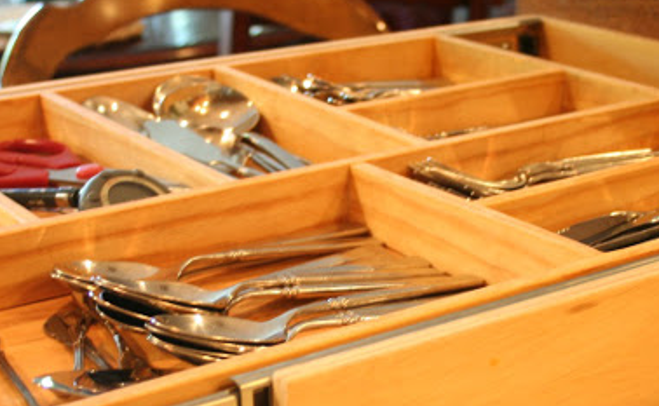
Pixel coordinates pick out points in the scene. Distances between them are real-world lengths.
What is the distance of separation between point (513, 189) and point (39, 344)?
0.40 m

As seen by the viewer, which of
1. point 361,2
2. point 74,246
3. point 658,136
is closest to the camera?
point 74,246

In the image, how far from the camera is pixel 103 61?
6.51ft

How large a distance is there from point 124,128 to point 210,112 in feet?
0.44

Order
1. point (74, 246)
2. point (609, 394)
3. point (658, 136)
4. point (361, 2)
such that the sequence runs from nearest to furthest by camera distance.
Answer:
point (609, 394) < point (74, 246) < point (658, 136) < point (361, 2)

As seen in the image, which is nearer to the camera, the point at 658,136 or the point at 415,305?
the point at 415,305

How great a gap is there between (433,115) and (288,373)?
62 centimetres

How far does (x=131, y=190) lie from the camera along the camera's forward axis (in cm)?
93

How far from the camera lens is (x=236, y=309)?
2.53 feet

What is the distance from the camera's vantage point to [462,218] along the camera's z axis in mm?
804

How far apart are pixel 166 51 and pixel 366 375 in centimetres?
153

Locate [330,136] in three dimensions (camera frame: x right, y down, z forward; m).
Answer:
(0.00, -0.06, 1.07)

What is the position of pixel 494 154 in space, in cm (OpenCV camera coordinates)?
(14, -4, 101)

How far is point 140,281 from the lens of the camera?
0.75 m

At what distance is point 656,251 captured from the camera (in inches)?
28.2

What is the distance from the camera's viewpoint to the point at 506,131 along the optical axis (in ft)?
3.33

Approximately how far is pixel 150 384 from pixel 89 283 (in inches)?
8.9

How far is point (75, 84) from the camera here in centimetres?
118

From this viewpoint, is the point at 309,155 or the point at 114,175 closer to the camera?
the point at 114,175

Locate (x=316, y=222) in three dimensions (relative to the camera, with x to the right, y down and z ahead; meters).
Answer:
(-0.01, 0.01, 0.91)

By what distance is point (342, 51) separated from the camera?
1311 millimetres

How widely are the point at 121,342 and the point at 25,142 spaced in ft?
1.35

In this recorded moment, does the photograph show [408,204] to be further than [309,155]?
No
